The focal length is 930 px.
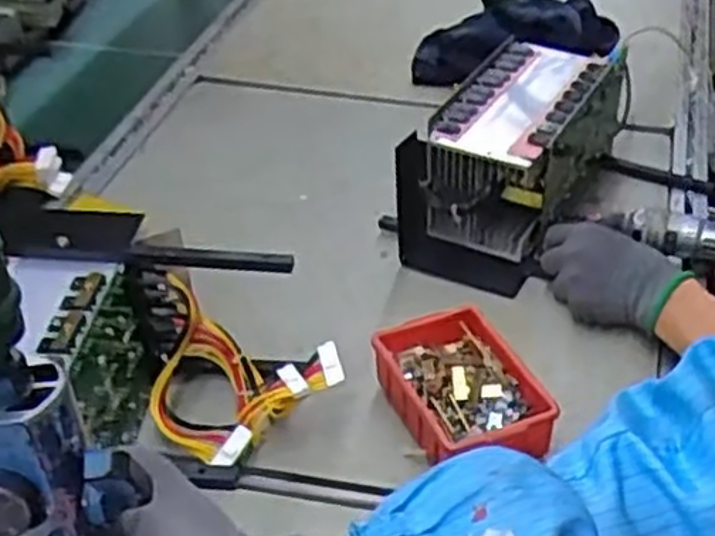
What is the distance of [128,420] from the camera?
0.740 metres

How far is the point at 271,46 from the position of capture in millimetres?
1380

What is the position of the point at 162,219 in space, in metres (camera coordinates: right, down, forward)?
(-0.196, -0.045, 1.005)

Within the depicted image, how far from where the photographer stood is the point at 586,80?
0.951 metres

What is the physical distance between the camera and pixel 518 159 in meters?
0.841

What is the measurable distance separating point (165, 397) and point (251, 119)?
20.56 inches

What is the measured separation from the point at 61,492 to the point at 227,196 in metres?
0.806

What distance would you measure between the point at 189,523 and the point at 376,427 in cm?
48.9

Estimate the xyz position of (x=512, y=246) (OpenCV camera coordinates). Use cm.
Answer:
(15.4, -1.9, 90.6)

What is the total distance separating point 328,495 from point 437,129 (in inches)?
14.31

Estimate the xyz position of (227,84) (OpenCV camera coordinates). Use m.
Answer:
(-0.160, -0.229, 1.270)

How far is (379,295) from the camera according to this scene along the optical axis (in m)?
0.914

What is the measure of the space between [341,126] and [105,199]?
29.4 centimetres

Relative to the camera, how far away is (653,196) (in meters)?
1.022

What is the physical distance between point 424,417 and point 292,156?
0.491 meters

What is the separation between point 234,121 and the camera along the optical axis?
46.96 inches

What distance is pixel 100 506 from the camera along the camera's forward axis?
0.246 meters

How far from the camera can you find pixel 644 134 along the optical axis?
3.653ft
